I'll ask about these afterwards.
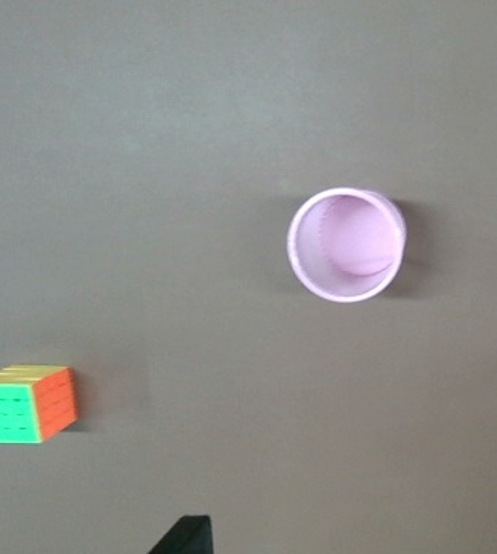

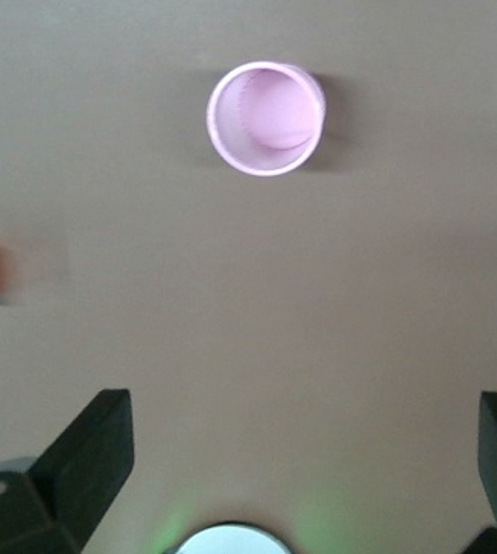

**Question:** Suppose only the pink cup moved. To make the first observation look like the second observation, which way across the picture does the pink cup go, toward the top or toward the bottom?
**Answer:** toward the top

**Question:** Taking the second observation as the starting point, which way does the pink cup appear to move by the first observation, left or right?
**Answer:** right

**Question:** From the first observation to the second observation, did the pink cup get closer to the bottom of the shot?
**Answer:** no

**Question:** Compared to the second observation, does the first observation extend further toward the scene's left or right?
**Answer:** left

